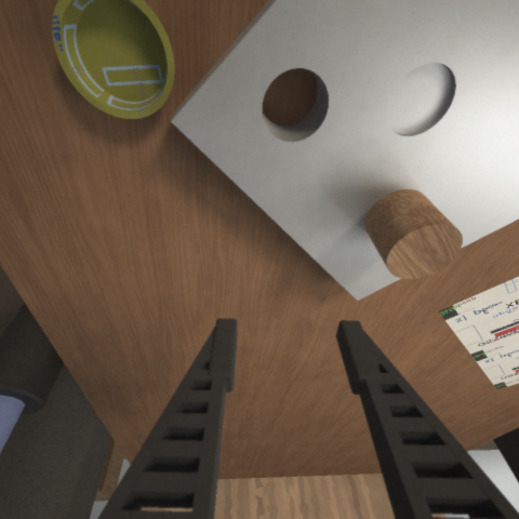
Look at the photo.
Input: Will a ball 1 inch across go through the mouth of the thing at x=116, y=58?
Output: Yes
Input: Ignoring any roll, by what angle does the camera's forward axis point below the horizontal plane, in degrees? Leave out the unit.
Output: 48
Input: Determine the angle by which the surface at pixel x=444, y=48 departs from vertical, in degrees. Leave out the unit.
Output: 90
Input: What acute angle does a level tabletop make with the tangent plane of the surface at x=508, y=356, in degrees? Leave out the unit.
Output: 0
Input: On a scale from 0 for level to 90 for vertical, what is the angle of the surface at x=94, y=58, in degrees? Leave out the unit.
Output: 0
